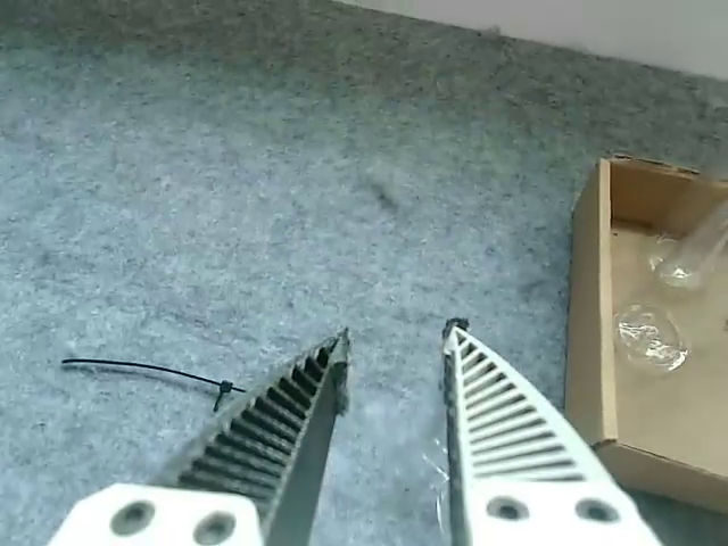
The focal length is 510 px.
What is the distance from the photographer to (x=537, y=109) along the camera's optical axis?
0.346 metres

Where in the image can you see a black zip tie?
(226, 387)

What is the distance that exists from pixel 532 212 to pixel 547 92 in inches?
4.47

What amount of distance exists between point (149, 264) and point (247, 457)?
195 millimetres

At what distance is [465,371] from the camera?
0.116m

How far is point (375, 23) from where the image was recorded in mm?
392

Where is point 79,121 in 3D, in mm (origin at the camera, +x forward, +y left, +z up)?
(317, 175, 93)

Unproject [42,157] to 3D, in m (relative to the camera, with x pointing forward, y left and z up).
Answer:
(0.299, 0.187, 0.067)

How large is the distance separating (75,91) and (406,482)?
312mm

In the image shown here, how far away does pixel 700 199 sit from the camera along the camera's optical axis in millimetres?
269

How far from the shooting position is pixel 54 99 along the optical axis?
1.072 ft

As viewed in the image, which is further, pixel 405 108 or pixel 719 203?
pixel 405 108

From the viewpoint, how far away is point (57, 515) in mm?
198

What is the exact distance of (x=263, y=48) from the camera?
0.367 meters

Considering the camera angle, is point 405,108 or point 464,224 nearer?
point 464,224

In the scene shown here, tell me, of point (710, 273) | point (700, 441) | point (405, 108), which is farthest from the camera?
point (405, 108)

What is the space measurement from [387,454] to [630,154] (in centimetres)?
24.6

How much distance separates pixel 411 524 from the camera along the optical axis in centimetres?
20.2
